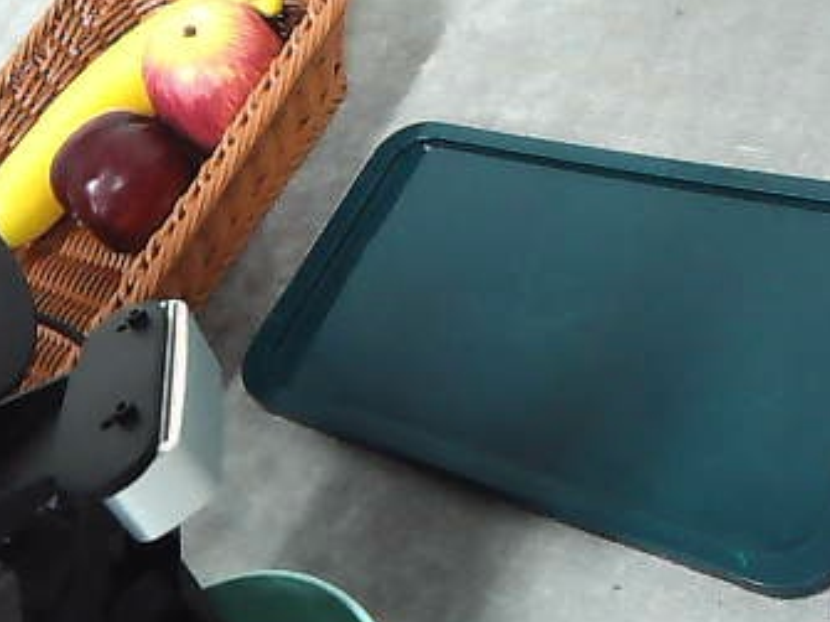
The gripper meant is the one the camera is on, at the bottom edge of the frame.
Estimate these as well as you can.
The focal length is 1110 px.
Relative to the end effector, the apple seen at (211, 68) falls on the left.
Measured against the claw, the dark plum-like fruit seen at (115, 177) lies left.
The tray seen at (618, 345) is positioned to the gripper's right.
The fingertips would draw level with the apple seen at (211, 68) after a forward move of four hundred twenty-seven millimetres.
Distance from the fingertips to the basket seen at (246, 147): three hundred ninety-seven millimetres.
